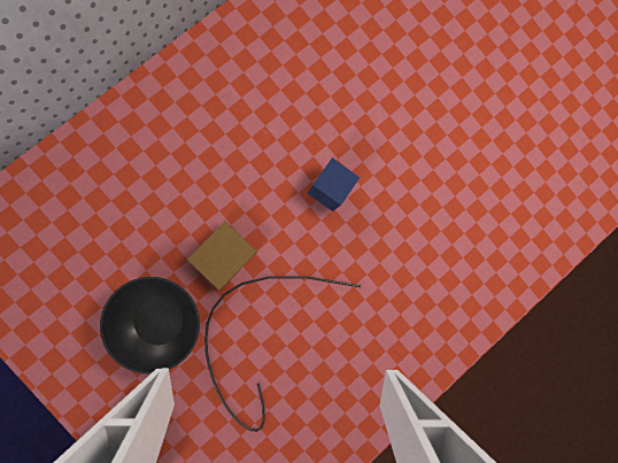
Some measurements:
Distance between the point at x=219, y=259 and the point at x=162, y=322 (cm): 11.3
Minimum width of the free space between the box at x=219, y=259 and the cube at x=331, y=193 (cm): 10.7
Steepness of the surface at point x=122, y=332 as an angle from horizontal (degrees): 48
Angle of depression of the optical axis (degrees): 78
